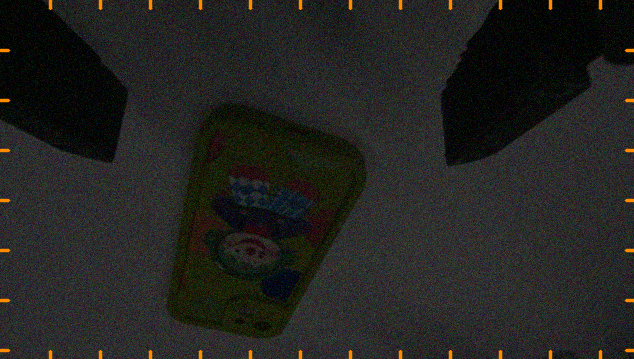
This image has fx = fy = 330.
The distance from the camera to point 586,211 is 17.5 cm.
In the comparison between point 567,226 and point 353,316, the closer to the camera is point 567,226.
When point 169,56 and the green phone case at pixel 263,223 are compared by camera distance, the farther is the green phone case at pixel 263,223.
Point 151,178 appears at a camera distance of 15.6 cm.
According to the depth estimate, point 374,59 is 12.6 cm from the camera.
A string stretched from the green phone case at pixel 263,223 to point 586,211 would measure 17.4 cm.
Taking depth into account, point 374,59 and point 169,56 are 7.8 cm apart.
